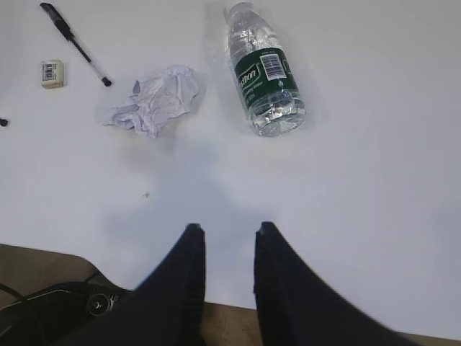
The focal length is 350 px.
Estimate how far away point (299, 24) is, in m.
0.471
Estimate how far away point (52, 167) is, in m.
0.399
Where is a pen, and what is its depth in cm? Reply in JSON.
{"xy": [65, 29], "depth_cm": 44.9}
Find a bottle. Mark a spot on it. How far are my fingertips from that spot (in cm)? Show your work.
Where the fingertips would meet: at (228, 233), depth ≈ 12.1 cm
Bottle: at (274, 104), depth ≈ 37.2 cm
Forward = object depth - fingertip depth = 37.2 - 12.1 = 25.1 cm
Right of the fingertips ≈ 4.6 cm
Down from the fingertips ≈ -8.4 cm
Total distance = √(forward² + right² + down²) = √(25.1² + 4.6² + (-8.4)²) = 26.9 cm
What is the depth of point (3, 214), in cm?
38.1
